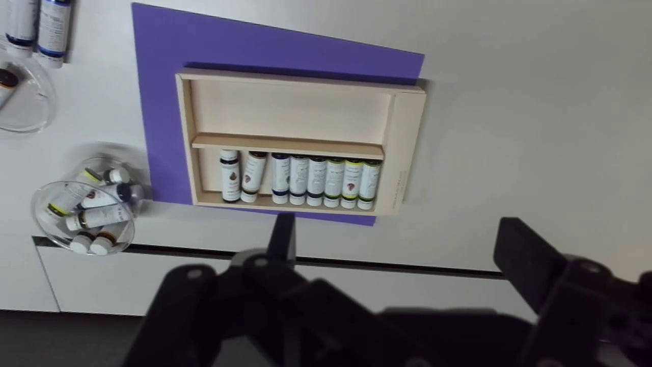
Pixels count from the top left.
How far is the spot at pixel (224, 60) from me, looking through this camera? The depth is 0.435 m.
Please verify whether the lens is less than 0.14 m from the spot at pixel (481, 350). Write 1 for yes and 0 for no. 1
